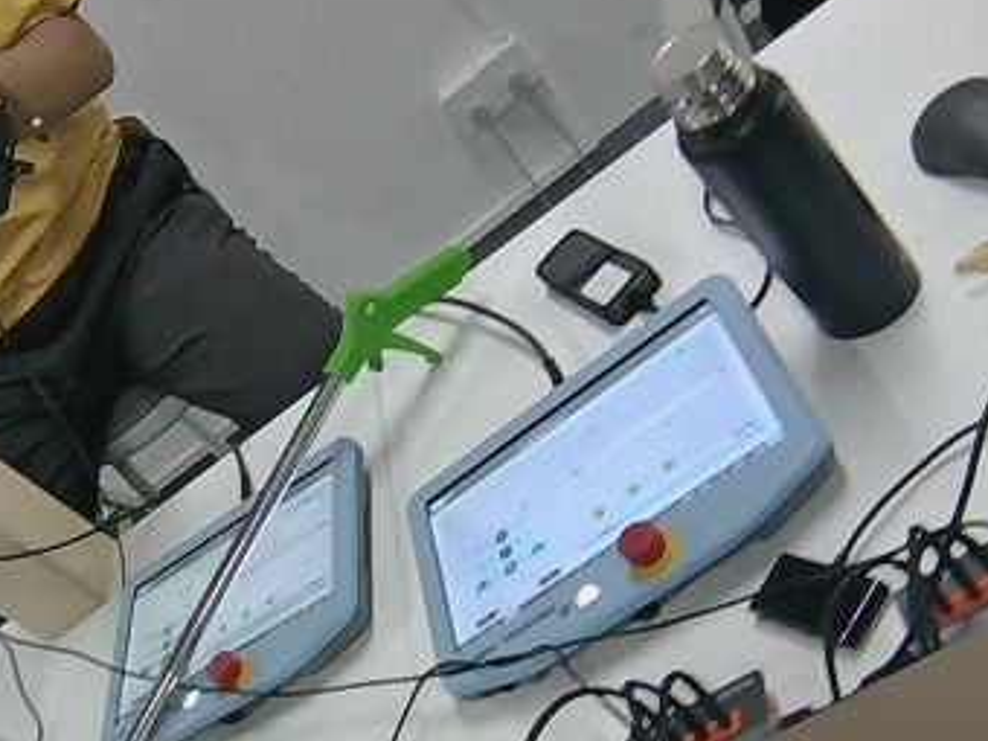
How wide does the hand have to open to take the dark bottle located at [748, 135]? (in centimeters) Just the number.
6.5

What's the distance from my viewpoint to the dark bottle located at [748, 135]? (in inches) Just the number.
29.8

